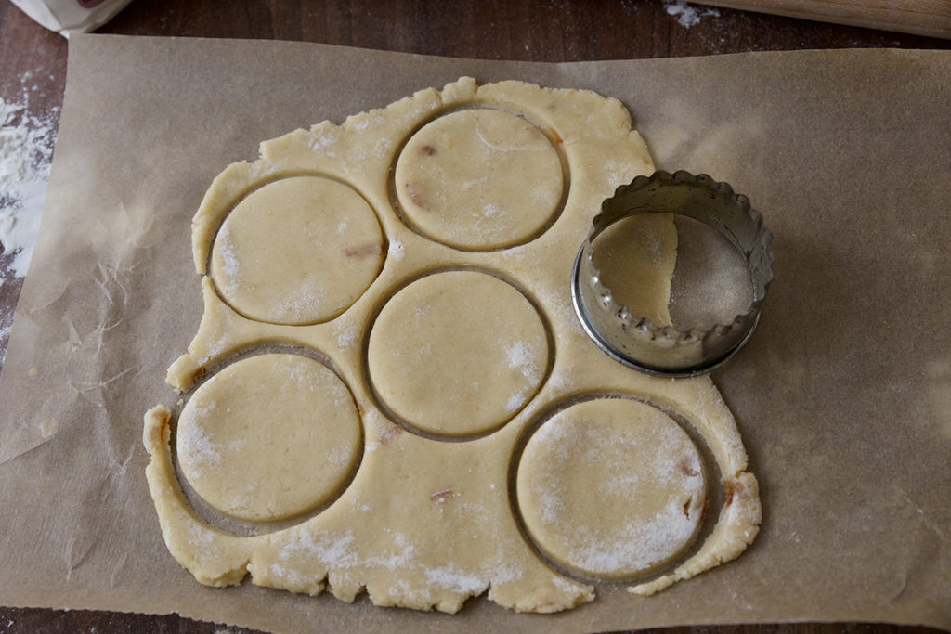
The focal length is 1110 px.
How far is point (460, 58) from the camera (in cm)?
50.3
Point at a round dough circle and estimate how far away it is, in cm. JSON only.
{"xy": [611, 487], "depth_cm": 42.4}
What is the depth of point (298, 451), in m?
0.433
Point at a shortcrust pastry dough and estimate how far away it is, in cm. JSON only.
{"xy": [405, 472], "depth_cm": 42.8}
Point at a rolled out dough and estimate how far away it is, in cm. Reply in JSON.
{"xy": [443, 368], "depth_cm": 44.2}
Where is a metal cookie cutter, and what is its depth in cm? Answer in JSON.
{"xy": [644, 331], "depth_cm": 41.7}
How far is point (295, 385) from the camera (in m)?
0.442
